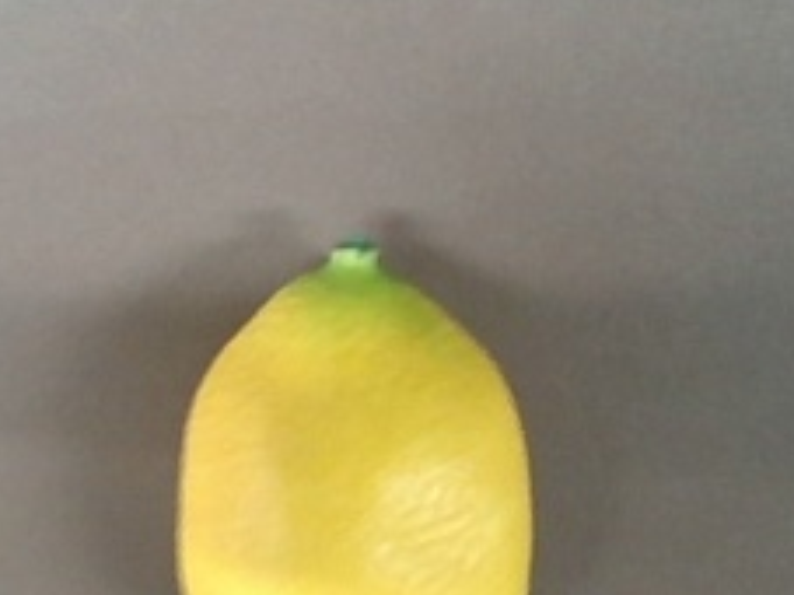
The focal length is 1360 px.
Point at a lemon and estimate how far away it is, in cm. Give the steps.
Pixel: (358, 474)
Opposite edges: (180, 497), (529, 497)
Apparent size = 529 - 180 = 349 px
Physical size: about 5.9 cm
Depth = focal length * physical size / apparent size = 1360 * 5.9 / 349 = 23.0 cm
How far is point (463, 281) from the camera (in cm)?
26.2
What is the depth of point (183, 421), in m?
0.272
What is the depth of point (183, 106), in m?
0.252
